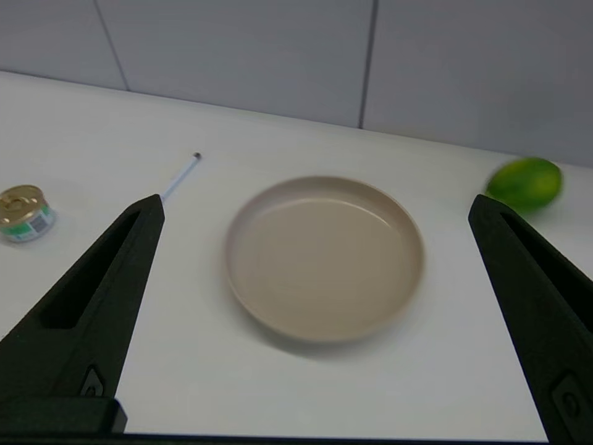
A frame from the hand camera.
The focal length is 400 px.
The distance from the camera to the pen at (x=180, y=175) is 53 centimetres.
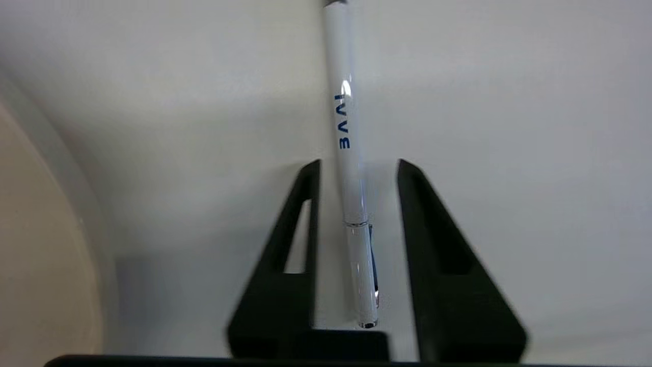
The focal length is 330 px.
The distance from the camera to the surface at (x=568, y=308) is 20 centimetres.
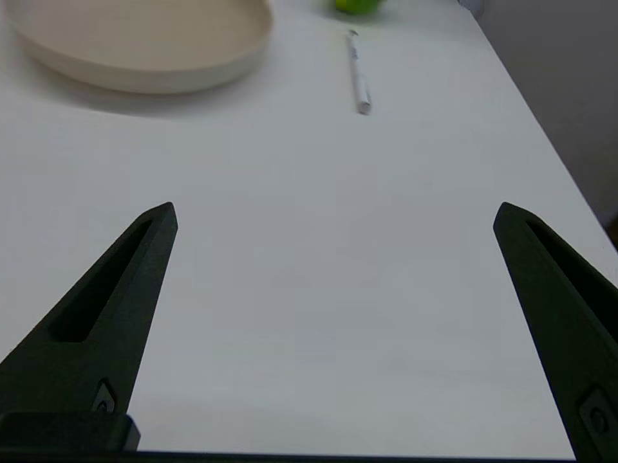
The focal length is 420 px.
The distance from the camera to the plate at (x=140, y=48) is 34 centimetres.
